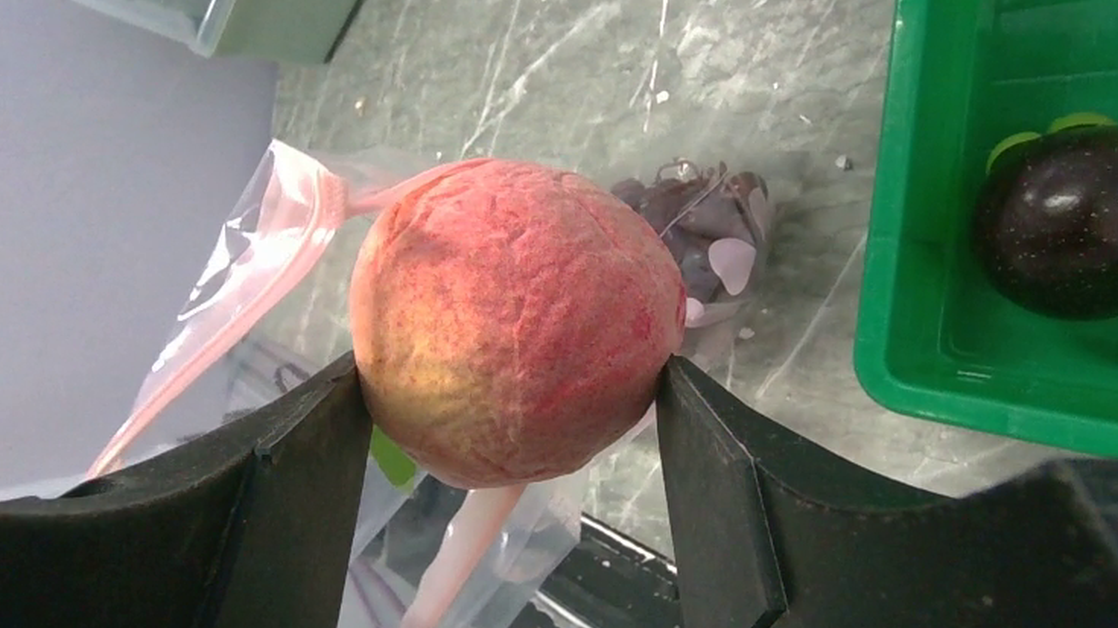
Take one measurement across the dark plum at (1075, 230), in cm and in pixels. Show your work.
Actual span ≈ 6.2 cm
Edge pixels: (1075, 125), (1075, 318)
Span in the image = 318 − 125 = 193 px
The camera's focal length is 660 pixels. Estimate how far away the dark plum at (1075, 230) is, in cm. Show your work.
Distance from the camera = focal length × actual span ÷ span in the image = 660 × 6.2 ÷ 193 = 21.2 cm
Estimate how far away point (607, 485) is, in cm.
39.7
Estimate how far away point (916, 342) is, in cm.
25.3
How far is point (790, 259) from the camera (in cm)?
32.4
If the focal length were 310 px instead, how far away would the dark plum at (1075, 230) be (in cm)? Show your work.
Distance from the camera = focal length × actual span ÷ span in the image = 310 × 6.2 ÷ 193 = 10.0 cm
